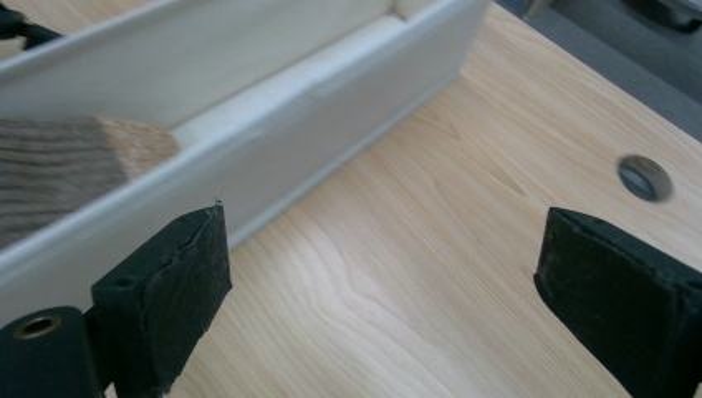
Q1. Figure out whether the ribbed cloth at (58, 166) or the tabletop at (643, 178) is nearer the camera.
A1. ribbed cloth

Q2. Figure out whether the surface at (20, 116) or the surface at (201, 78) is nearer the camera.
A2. surface at (20, 116)

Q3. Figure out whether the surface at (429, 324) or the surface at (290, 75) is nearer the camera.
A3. surface at (429, 324)

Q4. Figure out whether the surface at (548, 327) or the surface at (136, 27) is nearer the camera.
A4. surface at (136, 27)

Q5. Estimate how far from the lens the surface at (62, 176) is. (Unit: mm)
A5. 185

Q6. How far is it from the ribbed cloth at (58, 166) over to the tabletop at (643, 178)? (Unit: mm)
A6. 432

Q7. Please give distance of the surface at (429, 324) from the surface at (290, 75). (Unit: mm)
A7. 228

